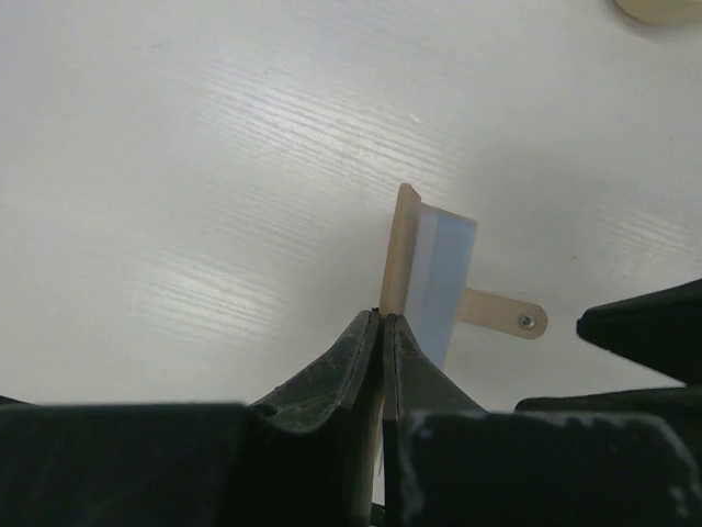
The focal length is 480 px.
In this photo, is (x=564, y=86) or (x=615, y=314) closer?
(x=615, y=314)

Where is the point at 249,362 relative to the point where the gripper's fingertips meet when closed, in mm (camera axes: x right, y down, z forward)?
(-72, 42, 146)

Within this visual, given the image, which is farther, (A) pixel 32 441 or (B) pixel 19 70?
(B) pixel 19 70

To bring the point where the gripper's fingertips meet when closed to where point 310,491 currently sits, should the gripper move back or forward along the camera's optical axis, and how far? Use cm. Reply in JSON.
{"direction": "back", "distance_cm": 9.4}

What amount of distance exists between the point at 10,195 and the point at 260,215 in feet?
0.451

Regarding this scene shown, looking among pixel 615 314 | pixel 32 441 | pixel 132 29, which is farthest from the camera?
pixel 132 29

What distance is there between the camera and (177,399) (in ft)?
0.981

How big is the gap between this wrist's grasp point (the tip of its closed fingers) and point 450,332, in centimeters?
15.1

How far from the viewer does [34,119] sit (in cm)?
28.0

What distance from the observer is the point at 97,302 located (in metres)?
0.292

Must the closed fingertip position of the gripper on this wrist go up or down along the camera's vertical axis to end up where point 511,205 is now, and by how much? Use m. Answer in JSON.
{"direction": "up", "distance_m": 0.053}

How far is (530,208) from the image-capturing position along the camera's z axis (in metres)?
0.283

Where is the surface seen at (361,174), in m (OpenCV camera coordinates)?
(0.007, -0.052, 0.281)

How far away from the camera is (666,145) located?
0.277 m

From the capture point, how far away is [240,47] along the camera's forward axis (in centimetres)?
27.4

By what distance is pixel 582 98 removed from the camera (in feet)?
0.901

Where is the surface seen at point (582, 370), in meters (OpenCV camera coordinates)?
(0.150, 0.069, 0.293)

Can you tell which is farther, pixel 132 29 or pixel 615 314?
pixel 132 29

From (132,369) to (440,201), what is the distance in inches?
8.26

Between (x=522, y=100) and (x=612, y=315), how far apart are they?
0.508ft

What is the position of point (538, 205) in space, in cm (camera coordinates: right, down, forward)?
(11.5, -3.5, 28.2)

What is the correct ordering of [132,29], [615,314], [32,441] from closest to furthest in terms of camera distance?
1. [32,441]
2. [615,314]
3. [132,29]

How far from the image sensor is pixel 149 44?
0.275 meters

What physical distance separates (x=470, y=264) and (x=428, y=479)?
10.42 inches

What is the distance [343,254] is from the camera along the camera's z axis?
28.7cm

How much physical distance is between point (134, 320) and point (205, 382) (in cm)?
5.5

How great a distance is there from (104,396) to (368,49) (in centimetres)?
25.7
